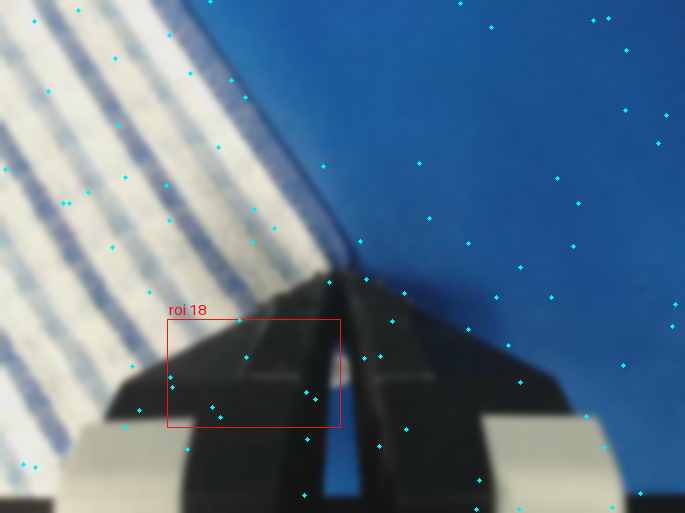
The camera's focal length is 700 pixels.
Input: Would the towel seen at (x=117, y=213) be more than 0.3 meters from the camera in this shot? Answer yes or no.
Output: No.
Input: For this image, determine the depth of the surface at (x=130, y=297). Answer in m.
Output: 0.163 meters.
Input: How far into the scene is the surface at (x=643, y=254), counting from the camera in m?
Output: 0.157 meters.
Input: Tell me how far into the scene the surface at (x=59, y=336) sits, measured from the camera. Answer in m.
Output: 0.164 meters.
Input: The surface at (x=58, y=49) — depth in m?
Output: 0.167 meters.
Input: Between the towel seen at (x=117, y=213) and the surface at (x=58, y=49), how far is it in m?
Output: 0.042 meters.
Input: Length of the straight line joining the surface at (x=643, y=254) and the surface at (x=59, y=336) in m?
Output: 0.136 meters.
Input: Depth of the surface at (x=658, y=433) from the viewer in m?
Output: 0.169 meters.
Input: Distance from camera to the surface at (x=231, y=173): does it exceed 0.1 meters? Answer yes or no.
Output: Yes.
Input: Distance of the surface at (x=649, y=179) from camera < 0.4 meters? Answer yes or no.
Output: Yes.
